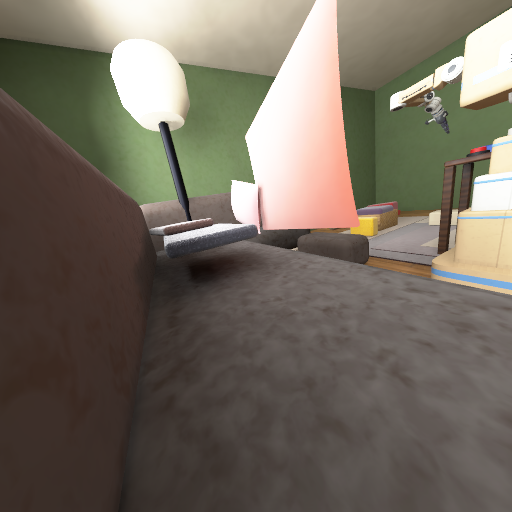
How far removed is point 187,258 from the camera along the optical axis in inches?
55.81

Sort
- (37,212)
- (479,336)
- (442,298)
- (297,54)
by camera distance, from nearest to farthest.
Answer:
1. (37,212)
2. (479,336)
3. (442,298)
4. (297,54)

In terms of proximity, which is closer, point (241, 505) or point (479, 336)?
point (241, 505)

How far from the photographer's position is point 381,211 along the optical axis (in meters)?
2.748

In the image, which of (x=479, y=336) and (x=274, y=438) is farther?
(x=479, y=336)

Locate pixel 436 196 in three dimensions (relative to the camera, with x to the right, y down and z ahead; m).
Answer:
(3.639, -1.200, 3.708)

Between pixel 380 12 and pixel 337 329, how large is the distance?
3894 millimetres

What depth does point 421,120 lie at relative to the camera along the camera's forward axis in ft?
11.814

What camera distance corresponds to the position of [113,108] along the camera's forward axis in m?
2.228

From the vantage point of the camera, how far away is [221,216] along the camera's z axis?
232.0 centimetres

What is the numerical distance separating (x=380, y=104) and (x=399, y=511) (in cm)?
597.2

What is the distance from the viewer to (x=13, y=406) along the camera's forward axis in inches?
5.13

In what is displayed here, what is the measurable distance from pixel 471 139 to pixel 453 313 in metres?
4.734

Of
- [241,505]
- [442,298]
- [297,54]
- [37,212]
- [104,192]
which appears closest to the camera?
[241,505]

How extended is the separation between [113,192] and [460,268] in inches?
66.39

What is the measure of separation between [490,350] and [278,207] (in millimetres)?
950

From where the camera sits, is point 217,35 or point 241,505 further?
point 217,35

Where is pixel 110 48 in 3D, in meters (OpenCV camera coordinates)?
(-1.651, -2.355, 2.087)

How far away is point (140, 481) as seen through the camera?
0.222 m

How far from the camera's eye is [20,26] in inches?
67.95

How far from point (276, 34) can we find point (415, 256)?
3.078 meters

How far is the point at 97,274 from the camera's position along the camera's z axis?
332 millimetres

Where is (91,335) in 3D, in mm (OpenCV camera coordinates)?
(-227, 110, 254)
